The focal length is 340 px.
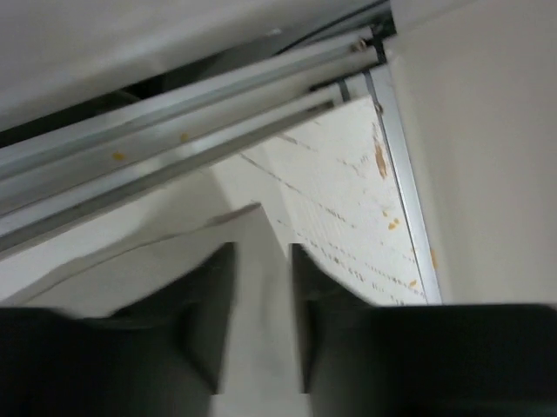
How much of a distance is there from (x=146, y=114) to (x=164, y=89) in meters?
0.026

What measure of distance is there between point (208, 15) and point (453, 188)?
0.796 feet

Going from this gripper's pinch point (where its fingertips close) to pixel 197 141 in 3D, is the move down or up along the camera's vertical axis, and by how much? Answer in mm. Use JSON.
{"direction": "up", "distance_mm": 70}

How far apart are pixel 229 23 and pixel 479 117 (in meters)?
0.197

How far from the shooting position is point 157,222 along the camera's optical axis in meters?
0.228

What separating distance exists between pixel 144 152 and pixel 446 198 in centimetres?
26.5

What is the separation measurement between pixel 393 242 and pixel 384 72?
159mm

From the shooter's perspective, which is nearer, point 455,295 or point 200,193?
point 200,193

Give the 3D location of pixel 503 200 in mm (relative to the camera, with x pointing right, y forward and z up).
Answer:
(174, 264, 10)

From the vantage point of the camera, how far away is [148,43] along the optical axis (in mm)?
224

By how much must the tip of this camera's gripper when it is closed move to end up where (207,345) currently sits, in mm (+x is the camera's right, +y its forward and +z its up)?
(-12, -65, -17)

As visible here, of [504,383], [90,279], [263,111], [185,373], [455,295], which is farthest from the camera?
[455,295]

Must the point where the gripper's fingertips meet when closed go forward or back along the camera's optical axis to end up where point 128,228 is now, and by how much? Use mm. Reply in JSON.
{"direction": "forward", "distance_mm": 71}

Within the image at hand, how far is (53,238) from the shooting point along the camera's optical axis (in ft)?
0.665

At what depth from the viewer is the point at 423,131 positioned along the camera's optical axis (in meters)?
0.303

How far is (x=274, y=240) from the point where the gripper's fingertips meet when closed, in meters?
0.119

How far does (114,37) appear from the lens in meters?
0.210

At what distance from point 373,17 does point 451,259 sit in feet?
0.791

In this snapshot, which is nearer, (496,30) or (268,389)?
(496,30)

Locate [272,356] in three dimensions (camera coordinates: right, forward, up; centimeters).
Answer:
(-0.7, 28.2, -11.9)

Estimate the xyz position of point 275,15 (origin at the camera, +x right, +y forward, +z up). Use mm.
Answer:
(-4, 260, 153)

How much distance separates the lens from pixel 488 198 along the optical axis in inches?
10.82

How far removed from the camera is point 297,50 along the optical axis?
0.310 meters

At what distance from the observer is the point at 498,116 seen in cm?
23.9

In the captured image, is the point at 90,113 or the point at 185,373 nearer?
the point at 185,373

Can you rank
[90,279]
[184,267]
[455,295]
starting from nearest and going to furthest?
[90,279] < [184,267] < [455,295]

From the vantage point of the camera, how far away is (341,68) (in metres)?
0.328
